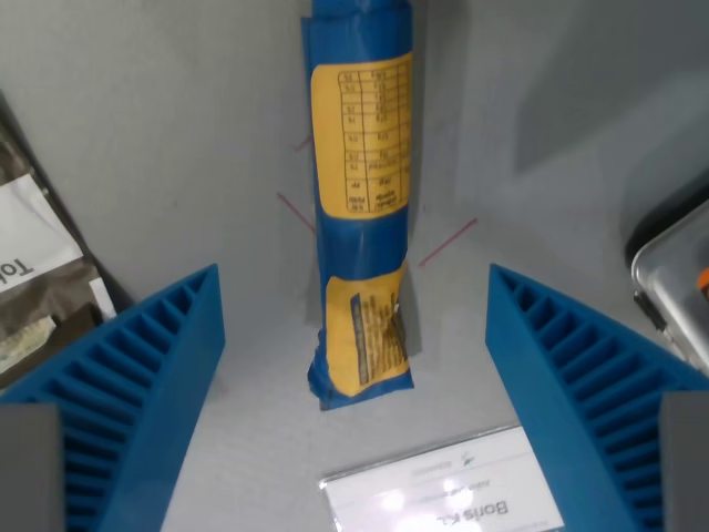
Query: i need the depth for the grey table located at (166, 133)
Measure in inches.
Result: 9.5 inches.
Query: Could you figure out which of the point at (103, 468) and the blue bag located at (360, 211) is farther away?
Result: The blue bag located at (360, 211).
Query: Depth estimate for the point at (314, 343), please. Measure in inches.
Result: 10.8 inches.
